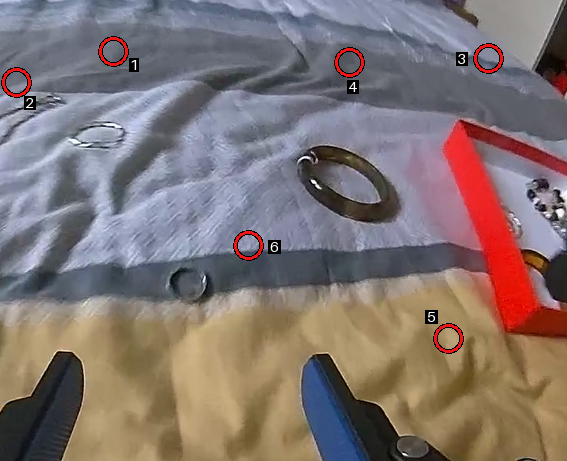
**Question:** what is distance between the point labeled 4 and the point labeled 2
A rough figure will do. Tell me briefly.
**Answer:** Approximately 371 millimeters.

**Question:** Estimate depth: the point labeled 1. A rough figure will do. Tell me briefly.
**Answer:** 371 millimeters or so.

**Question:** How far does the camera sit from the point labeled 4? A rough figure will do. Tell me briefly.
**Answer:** Roughly 499 millimeters.

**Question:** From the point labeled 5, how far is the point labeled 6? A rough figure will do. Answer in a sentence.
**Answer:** It's about 132 millimeters.

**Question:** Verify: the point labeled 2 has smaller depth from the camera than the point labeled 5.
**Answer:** no

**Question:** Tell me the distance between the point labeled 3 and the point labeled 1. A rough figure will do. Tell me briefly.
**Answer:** About 718 millimeters apart.

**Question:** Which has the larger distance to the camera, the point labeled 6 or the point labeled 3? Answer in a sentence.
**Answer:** The point labeled 3 sits farther back.

